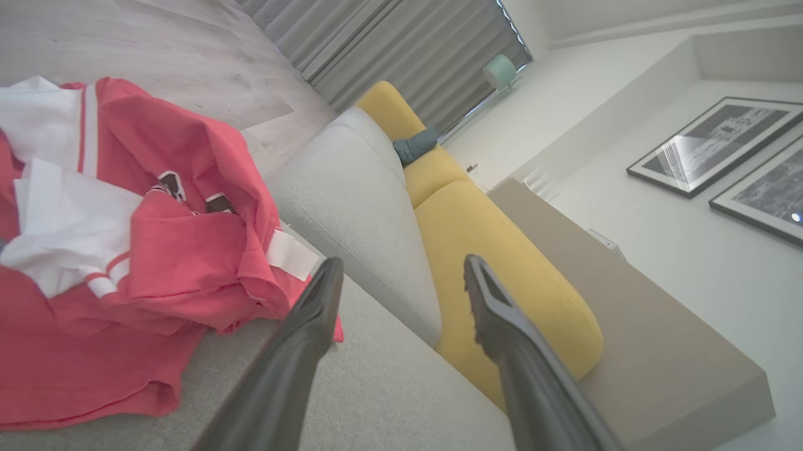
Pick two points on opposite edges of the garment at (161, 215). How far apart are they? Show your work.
Physical span ~ 19.4 cm
Endpoints: (161, 99), (161, 414)
Span in the image = 414 - 99 = 315 px
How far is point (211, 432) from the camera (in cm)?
5.3
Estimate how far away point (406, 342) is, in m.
0.507
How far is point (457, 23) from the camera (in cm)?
328.1
